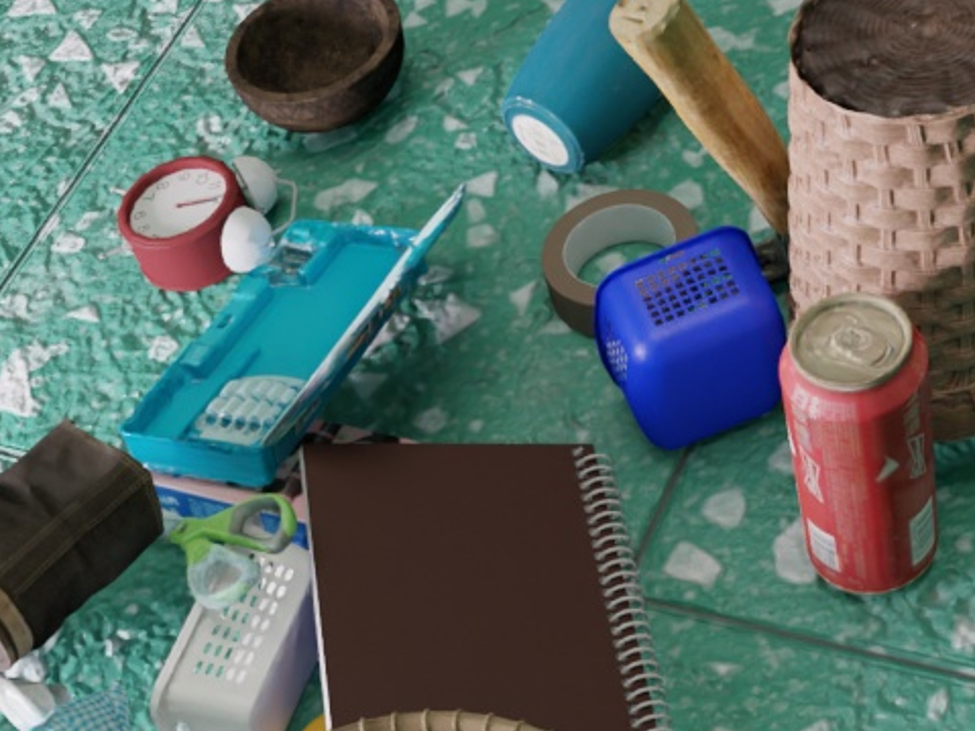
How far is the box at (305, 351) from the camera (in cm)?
106.7
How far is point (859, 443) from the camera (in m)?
0.865
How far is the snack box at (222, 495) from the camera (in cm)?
105.5
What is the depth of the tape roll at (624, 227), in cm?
110.2
